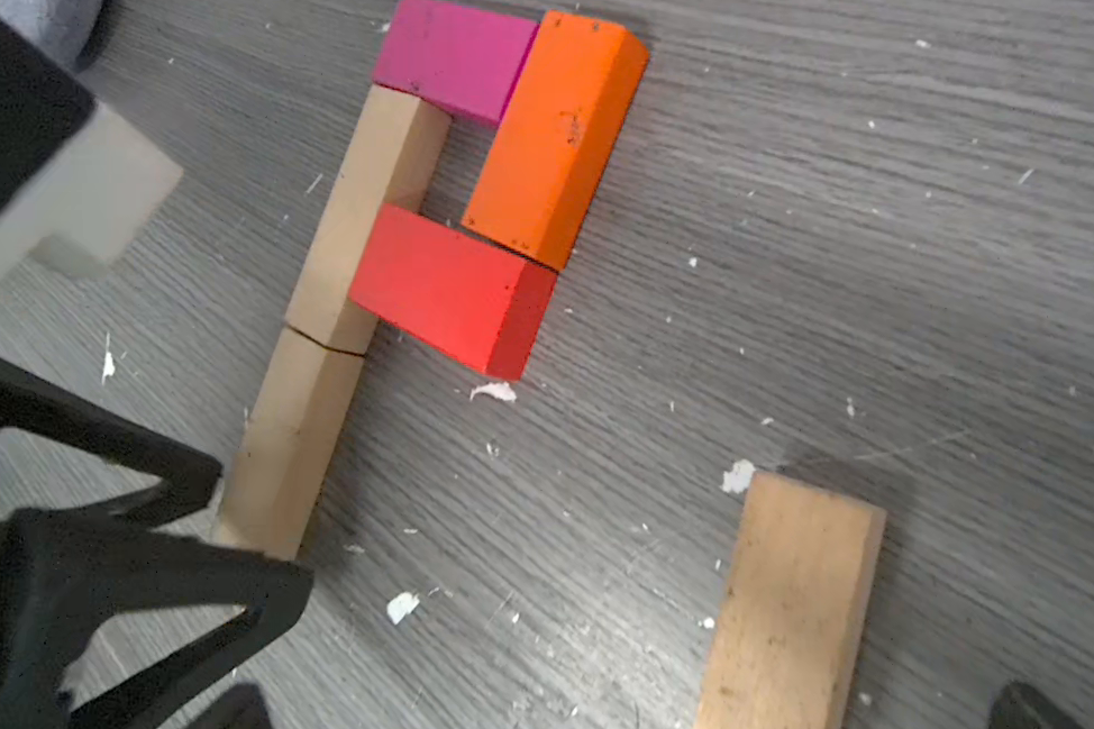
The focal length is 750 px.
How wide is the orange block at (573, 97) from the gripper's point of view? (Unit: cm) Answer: The orange block at (573, 97): about 3.1 centimetres.
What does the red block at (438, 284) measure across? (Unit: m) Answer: About 0.029 metres across.
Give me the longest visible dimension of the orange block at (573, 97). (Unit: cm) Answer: Estimated 5.9 centimetres.
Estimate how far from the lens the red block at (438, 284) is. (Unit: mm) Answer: Maybe 205 millimetres.
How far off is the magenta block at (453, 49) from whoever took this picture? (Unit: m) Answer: Maybe 0.222 metres.
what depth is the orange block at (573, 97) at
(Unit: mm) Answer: I'd say 194 millimetres.
